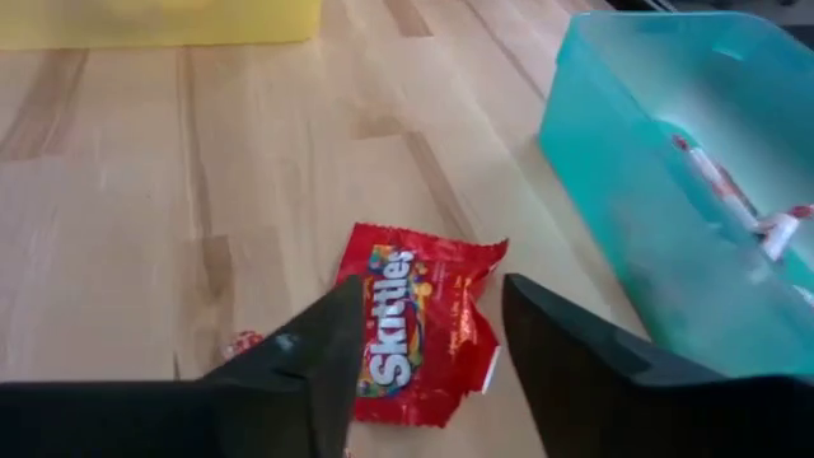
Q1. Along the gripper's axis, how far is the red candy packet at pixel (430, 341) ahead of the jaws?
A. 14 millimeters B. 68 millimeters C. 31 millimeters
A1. C

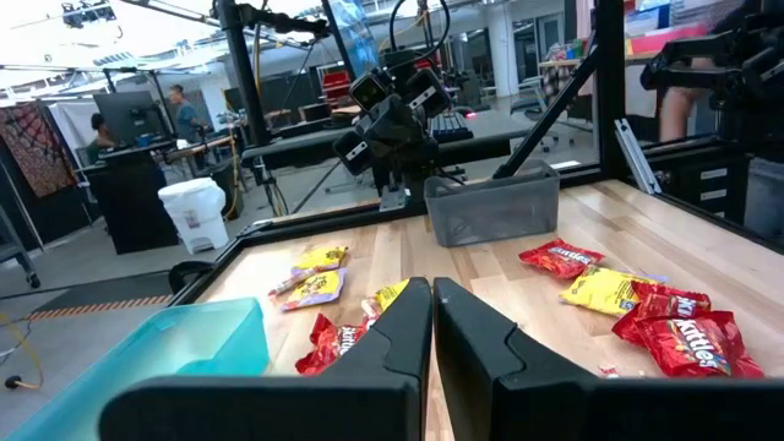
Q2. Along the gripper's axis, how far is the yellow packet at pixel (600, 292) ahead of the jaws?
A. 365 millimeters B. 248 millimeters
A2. B

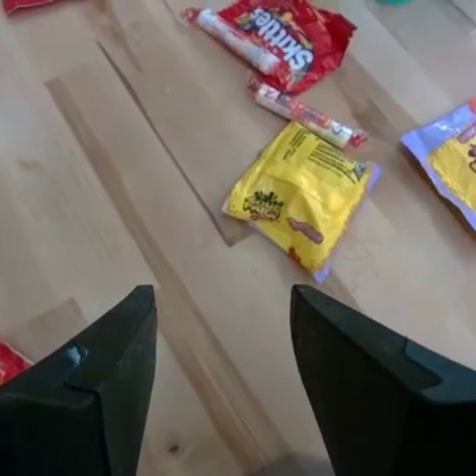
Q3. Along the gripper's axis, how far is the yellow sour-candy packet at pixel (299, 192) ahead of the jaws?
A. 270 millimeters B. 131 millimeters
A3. B

